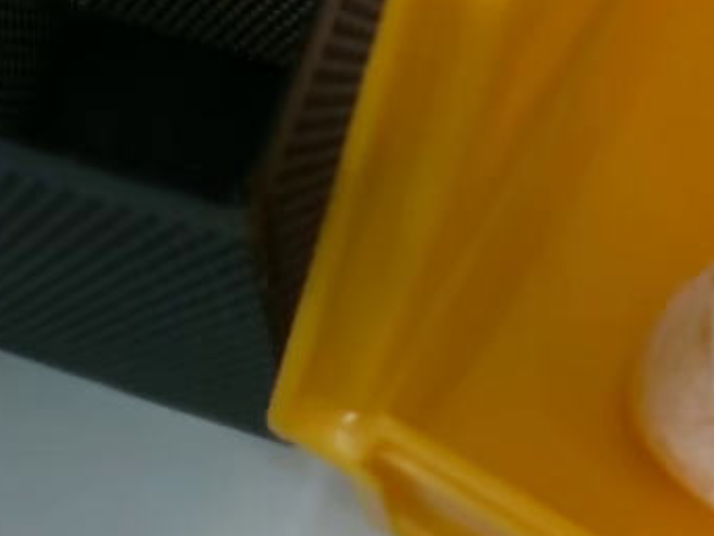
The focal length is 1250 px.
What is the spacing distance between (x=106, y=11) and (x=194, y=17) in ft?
0.058

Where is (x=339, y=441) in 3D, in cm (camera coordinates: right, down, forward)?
(-0.2, 2.2, 15.9)

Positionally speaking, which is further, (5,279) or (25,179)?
(5,279)

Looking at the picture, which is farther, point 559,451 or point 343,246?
point 559,451

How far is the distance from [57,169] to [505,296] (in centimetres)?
11.1

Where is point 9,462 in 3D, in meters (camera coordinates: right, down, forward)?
(-0.062, 0.035, 0.220)

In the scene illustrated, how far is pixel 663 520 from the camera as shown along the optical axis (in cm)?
21.0

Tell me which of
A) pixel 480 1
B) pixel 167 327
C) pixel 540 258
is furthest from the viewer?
pixel 540 258

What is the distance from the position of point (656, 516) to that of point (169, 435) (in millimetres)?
84

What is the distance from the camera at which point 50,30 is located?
0.235 meters

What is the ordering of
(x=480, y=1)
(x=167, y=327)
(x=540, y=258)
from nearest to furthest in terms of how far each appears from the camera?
(x=480, y=1)
(x=167, y=327)
(x=540, y=258)

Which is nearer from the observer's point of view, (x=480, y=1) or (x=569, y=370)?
(x=480, y=1)

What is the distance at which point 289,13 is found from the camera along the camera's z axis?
0.228 metres

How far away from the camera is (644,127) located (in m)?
0.239

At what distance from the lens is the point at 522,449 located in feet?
0.704

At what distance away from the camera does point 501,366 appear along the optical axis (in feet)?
0.721

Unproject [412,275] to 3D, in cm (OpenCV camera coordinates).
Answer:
(0.6, 0.1, 14.4)

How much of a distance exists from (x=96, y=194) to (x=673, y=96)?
0.143 meters

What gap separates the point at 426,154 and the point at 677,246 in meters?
0.109

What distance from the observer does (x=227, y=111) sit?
241 mm

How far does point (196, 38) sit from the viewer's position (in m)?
0.243

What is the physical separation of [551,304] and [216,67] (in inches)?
3.09

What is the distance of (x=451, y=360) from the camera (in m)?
0.205
